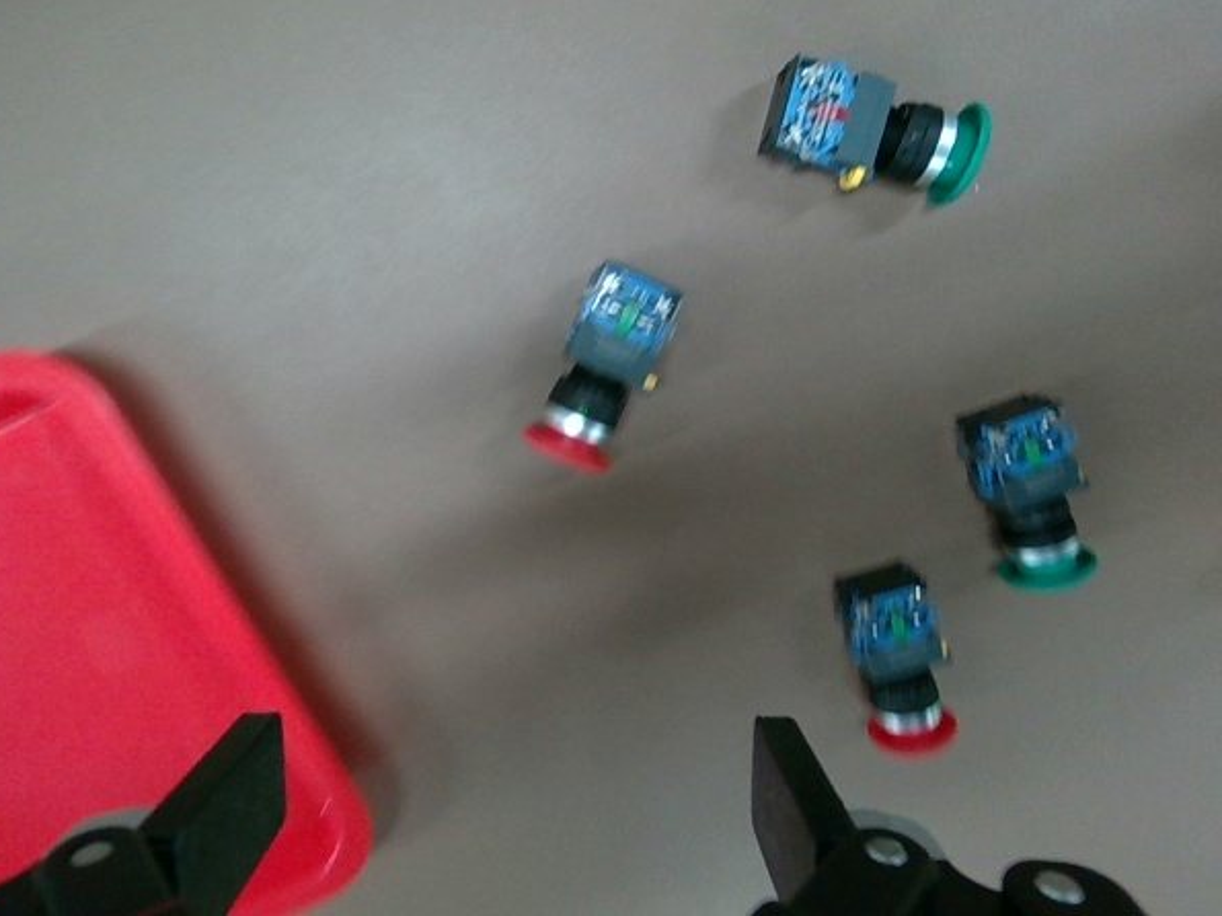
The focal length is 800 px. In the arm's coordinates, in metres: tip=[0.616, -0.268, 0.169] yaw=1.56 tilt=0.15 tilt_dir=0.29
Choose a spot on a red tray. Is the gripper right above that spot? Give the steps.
Red tray: at (83, 647)
Where the gripper would land: (527, 479)
Error right in the picture ≈ -0.195 m
Error up in the picture ≈ -0.068 m
Picture right, in the arm's axes = (cos(yaw), sin(yaw)) = (cos(1.56), sin(1.56)) = (0.011, 1.000)
Picture up, in the arm's axes = (-sin(yaw), cos(yaw)) = (-1.000, 0.011)
Move = error right · picture right + error up · picture up = -0.195 · (0.011, 1.000) + (-0.068) · (-1.000, 0.011) = (0.066, -0.196) m
New position = tip + move = (0.616, -0.268) + (0.066, -0.196) = (0.682, -0.464) m
Distance to move = √(0.066² + (-0.196)²) = 0.207 m
Lined up (within 0.02 m)? 0.207 ≥ 0.02, so no
